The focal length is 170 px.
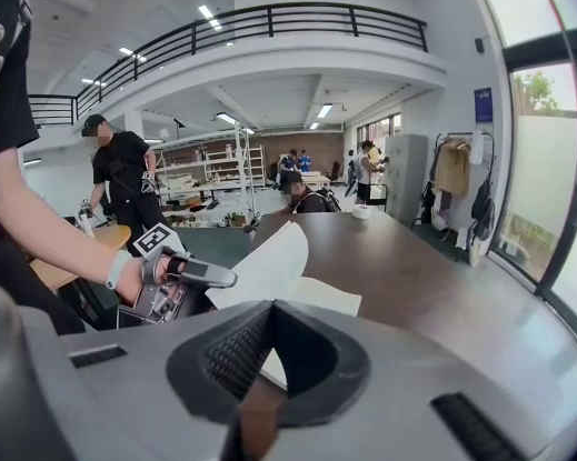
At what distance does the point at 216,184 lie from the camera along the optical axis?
270.6cm

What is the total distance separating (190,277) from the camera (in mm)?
216

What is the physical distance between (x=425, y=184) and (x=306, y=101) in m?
3.468

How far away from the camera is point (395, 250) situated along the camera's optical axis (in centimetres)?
63.6

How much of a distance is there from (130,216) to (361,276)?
1.694 meters

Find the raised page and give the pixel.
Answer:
[274, 263]

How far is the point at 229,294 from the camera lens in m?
0.231

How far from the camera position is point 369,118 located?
450.6cm

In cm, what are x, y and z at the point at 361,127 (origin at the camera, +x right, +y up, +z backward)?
(268.2, 362.8, -518.5)

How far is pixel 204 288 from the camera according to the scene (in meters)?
0.240

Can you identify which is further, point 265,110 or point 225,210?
point 265,110

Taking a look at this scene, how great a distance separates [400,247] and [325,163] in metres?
5.768

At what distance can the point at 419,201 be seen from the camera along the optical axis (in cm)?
280.4

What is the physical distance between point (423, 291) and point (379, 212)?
0.707 meters

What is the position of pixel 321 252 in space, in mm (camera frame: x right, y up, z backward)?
(130, -87, -650)

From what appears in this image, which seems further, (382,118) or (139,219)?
(382,118)

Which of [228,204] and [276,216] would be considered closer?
[276,216]

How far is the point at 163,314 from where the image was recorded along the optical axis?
0.203 meters
